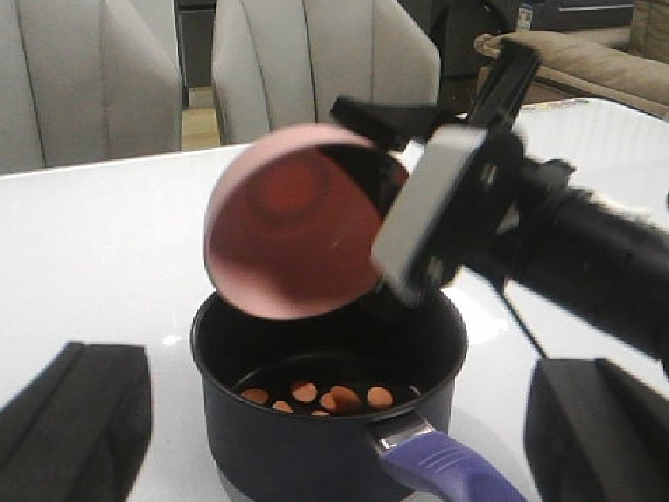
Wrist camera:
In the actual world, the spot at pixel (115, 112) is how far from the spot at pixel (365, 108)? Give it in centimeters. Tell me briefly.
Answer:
approx 99 centimeters
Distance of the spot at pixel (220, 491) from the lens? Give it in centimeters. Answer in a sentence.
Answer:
It's about 42 centimeters away.
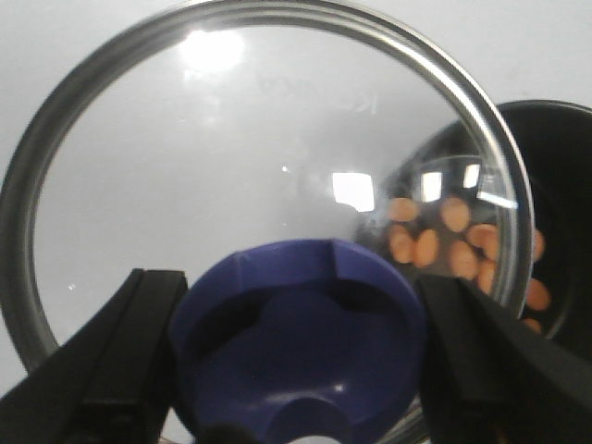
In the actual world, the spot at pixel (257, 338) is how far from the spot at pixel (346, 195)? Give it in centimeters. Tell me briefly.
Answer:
approx 23 centimeters
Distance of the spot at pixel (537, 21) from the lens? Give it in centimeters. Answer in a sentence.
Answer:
It's about 33 centimeters away.
